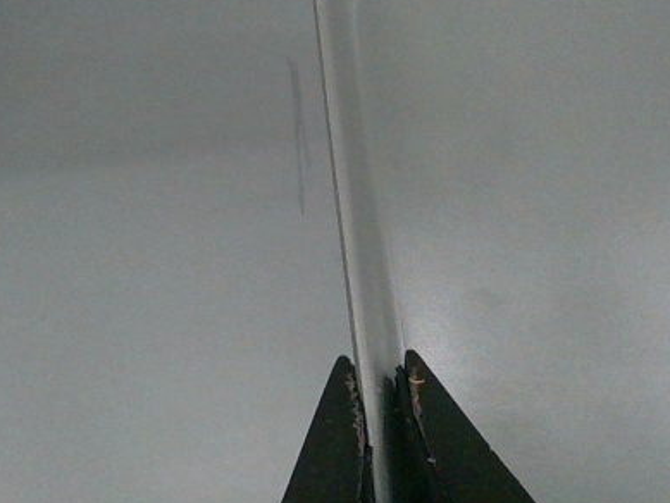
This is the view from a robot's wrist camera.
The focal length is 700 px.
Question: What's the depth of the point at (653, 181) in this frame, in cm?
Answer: roughly 12.6 cm

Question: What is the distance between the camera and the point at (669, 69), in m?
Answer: roughly 0.139 m

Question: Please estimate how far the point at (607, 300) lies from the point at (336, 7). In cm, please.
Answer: roughly 7.4 cm

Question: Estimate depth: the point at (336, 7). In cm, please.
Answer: roughly 13.5 cm

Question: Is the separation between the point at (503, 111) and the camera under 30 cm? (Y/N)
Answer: Y

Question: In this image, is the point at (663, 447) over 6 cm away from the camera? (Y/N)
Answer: Y

